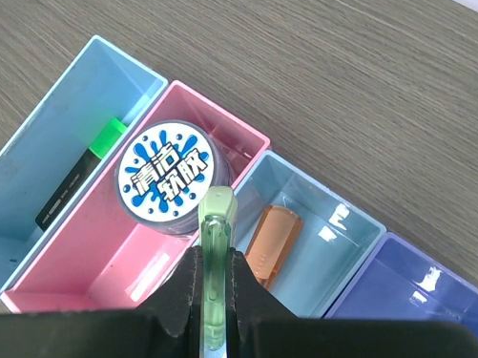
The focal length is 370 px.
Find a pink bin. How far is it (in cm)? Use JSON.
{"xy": [105, 262], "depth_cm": 28.2}
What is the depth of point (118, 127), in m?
0.29
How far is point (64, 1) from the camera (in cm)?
35.9
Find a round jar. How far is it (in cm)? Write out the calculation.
Pixel: (169, 166)
Edge pixels: (136, 220), (202, 131)
Size in pixels = sqrt((202 - 136)**2 + (220 - 131)**2) = 111 px
True size ~ 6.3 cm
Depth = focal length * true size / size in pixels = 370 * 6.3 / 111 = 21.0 cm
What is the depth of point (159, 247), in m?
0.28
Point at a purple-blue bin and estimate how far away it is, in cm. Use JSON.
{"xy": [400, 284], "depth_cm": 23.3}
